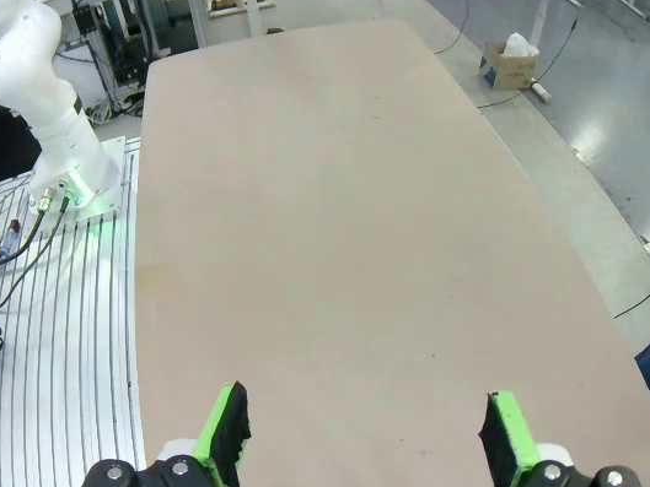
**i need the depth for the spot at (x=398, y=11)
(Unit: mm)**
Around 2961 mm.

**What's the camera's distance to the spot at (x=310, y=216)? (Unit: mm)**
Around 616 mm.

**Which one is closer to the lens, the spot at (x=251, y=46) or the spot at (x=248, y=477), in this image?**
The spot at (x=248, y=477).

**I'd like the distance from the camera to the spot at (x=160, y=477). (Unit: mm)**
Around 86 mm.

**Camera-to-spot at (x=301, y=453) range? (Unit: mm)**
Around 429 mm.

